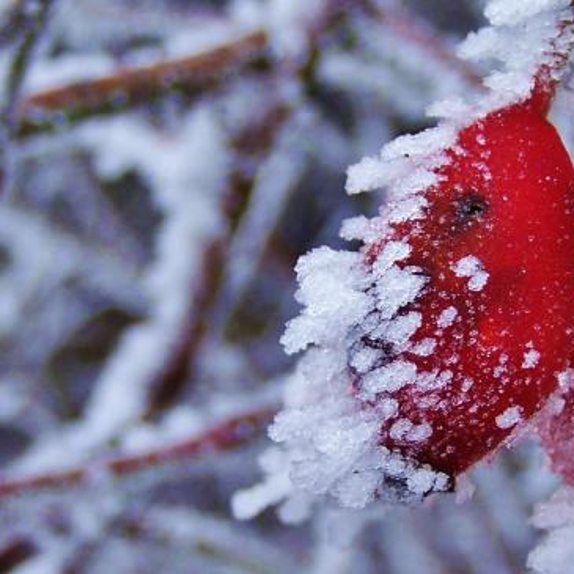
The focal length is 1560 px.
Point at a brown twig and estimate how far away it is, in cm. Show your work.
Pixel: (143, 84)
Endpoints: (24, 115), (266, 49)
Size in the image = sqrt((266 - 24)^2 + (115 - 49)^2) = 251 px
Actual size ≈ 2.0 cm
Distance = focal length * actual size / size in the image = 1560 * 2.0 / 251 = 12.4 cm
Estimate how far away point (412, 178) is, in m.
0.067
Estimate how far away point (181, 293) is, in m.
0.141
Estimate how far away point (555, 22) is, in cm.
6.9
